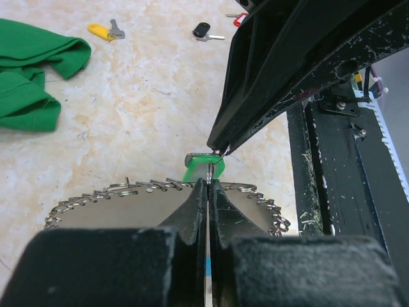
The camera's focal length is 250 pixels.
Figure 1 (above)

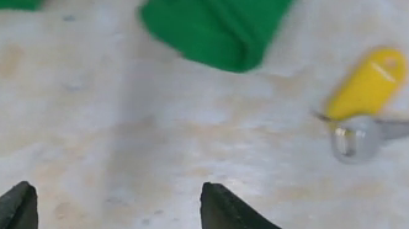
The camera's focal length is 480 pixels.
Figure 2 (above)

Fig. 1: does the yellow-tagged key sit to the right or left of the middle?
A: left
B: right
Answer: A: left
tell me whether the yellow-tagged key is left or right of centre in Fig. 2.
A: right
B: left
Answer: A: right
